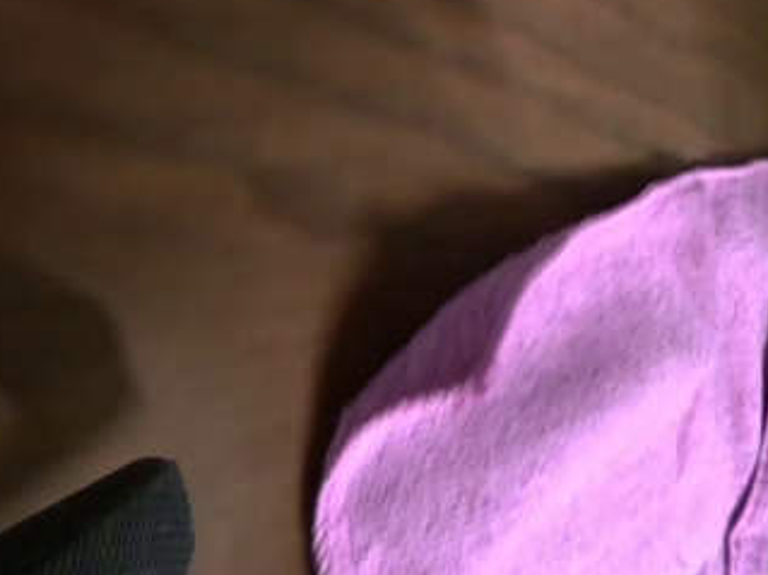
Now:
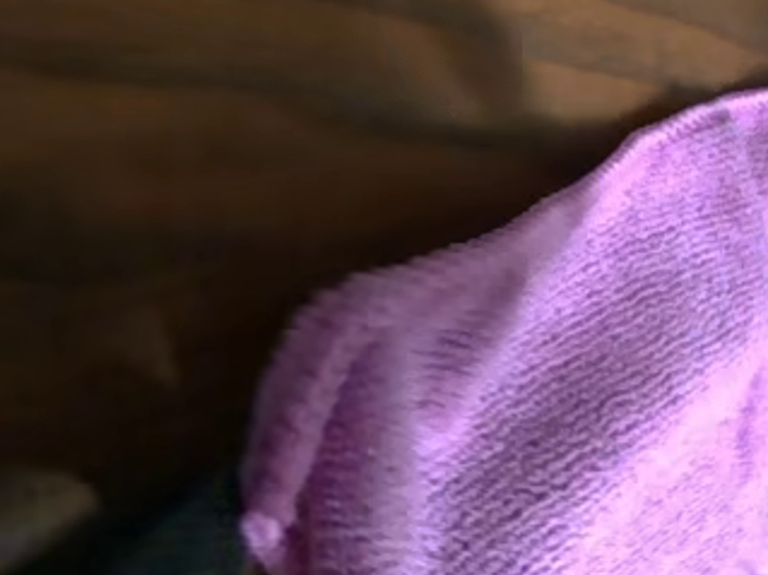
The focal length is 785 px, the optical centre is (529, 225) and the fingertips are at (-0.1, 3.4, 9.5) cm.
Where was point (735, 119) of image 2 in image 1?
[705, 187]
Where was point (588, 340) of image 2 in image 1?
[589, 324]
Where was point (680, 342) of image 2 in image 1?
[645, 341]
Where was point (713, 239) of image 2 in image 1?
[678, 272]
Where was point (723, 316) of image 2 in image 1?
[677, 329]
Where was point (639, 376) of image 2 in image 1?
[619, 360]
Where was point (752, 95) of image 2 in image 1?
[714, 170]
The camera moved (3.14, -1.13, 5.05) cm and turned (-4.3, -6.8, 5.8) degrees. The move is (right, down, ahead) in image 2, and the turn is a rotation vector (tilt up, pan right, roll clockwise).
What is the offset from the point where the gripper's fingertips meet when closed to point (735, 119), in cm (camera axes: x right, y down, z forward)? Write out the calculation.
In image 1: (705, 187)
Lens distortion: small
Corrected for the turn = (705, 187) rotated by (4.3, 6.8, -5.8) degrees = (800, 102)
Shift in x = 800 - 735 = 65 px
Pixels from centre = 800 - 529 = 271 px
Depth = (focal length · move right - pixels from centre · move ahead) / shift = (785 · 3.14 - 271 · 5.05) / 65 = (2464.9 - 1368.55) / 65 = 1096.35 / 65 = 16.9 cm
Right of the camera = (x - centre x) · depth / focal length = (735 - 529) · 16.9 / 785 = 4.4 cm
Down from the camera = (y - centre y) · depth / focal length = (119 - 225) · 16.9 / 785 = -2.3 cm
From the fingertips = (right, down, depth) - fingertips = (4.4, -2.3, 16.9) - (-0.1, 3.4, 9.5) = (4.5, -5.7, 7.4) cm
Between the fingers? no
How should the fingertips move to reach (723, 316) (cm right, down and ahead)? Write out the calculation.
In image 1: (677, 329)
Lens distortion: small
Corrected for the turn = (677, 329) rotated by (4.3, 6.8, -5.8) degrees = (782, 251)
Shift in y = 251 - 316 = -65 px
Pixels from centre = 251 - 225 = 26 px
Depth = (focal length · move down - pixels from centre · move ahead) / shift = (785 · (-1.13) - 26 · 5.05) / (-65) = (-887.05 - 131.3) / (-65) = -1018.35 / (-65) = 15.7 cm
Right of the camera = (x - centre x) · depth / focal length = (723 - 529) · 15.7 / 785 = 3.9 cm
Down from the camera = (y - centre y) · depth / focal length = (316 - 225) · 15.7 / 785 = 1.8 cm
From the fingertips = (right, down, depth) - fingertips = (3.9, 1.8, 15.7) - (-0.1, 3.4, 9.5) = (4.0, -1.6, 6.2) cm
Between the fingers? no
